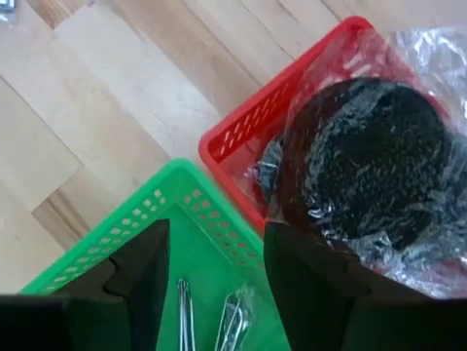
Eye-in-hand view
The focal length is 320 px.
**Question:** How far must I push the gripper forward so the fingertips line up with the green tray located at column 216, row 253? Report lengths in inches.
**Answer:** 2.9

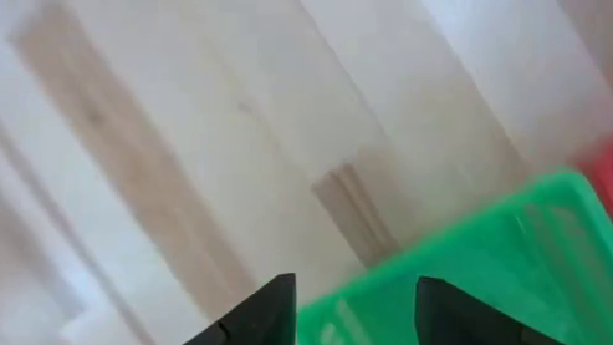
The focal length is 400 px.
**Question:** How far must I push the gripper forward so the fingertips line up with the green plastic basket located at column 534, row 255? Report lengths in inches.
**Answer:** 2.8

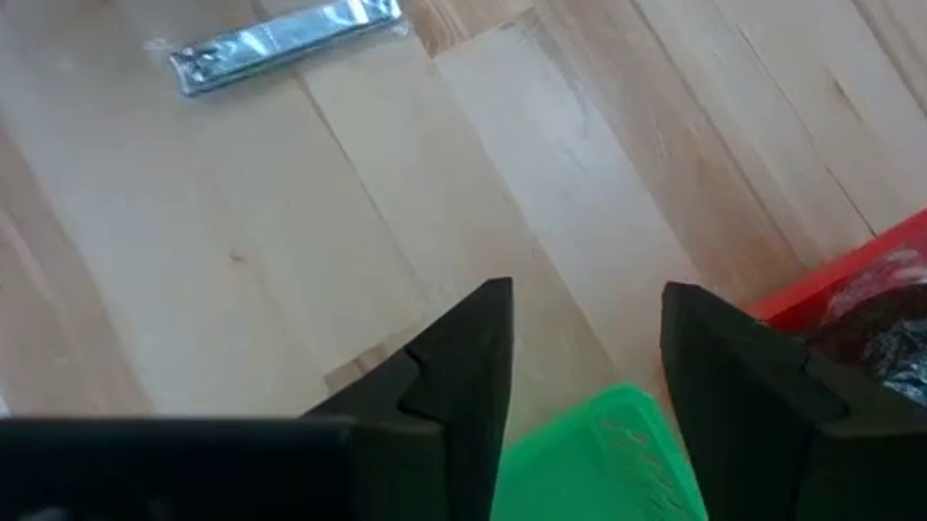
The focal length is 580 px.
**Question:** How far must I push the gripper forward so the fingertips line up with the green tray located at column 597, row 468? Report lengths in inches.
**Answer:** 2.2

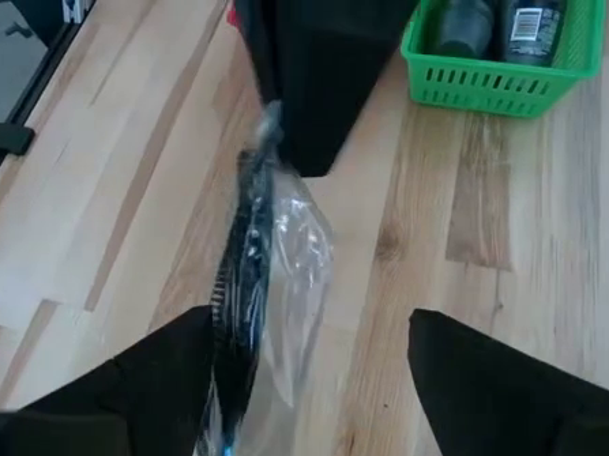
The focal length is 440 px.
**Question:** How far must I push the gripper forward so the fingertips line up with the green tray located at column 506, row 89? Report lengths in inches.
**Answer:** 8.1

